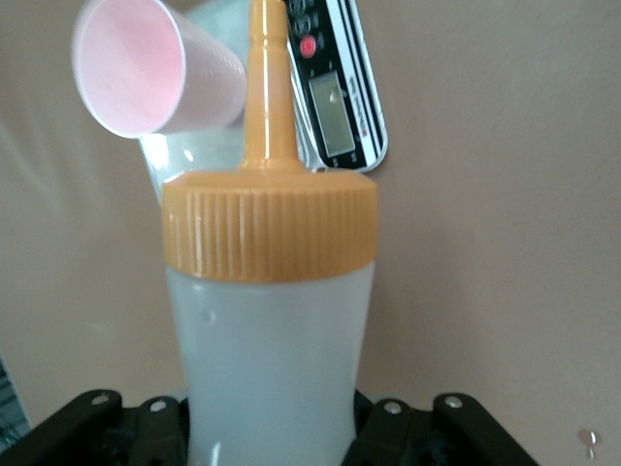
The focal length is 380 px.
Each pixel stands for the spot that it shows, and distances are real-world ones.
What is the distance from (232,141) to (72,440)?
233mm

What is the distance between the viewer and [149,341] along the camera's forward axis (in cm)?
42.5

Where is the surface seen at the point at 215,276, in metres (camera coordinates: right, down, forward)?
(-0.018, 0.008, 0.071)

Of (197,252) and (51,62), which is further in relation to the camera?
(51,62)

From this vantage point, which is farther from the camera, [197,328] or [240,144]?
[240,144]

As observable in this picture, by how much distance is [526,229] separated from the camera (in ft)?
0.856

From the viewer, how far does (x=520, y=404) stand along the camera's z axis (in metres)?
0.290

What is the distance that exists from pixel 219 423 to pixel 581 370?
11.40 inches

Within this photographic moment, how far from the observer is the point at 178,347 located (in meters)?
0.410

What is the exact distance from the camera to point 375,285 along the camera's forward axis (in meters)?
0.311

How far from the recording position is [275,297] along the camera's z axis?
0.239ft

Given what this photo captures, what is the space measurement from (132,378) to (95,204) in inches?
8.38

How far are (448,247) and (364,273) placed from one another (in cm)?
6.7

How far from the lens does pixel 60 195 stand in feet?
1.383

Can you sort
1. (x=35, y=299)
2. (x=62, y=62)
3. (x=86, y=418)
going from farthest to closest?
(x=35, y=299) > (x=62, y=62) > (x=86, y=418)

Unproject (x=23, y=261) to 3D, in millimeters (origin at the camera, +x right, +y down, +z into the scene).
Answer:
(-369, 34, 475)

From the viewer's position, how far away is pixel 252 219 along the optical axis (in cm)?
6.9

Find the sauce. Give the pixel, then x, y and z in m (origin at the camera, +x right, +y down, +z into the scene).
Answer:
(271,320), at (-0.008, 0.017, 0.075)
